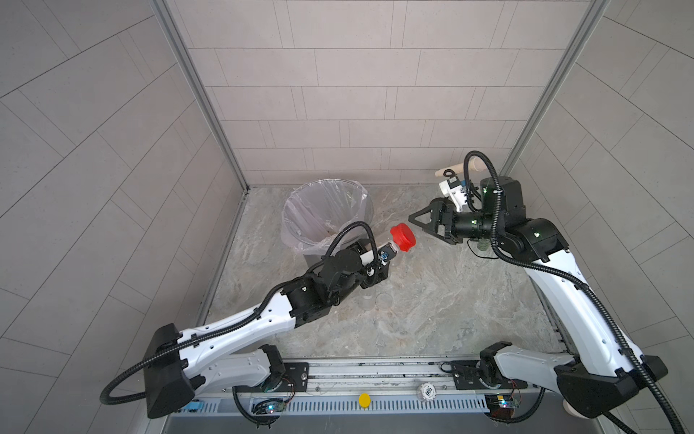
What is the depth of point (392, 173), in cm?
121.9
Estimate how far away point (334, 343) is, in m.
0.80
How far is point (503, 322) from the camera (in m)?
0.85
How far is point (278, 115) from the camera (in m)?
0.99
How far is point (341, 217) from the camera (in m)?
0.90
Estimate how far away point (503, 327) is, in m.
0.83
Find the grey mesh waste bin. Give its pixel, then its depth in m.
(314, 213), 0.895 m
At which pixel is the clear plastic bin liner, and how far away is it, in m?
(313, 213), 0.889 m
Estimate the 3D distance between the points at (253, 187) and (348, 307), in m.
0.72
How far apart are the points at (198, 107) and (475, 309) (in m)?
1.16
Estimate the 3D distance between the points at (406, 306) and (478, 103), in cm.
76.0
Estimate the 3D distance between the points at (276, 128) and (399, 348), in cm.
88.9
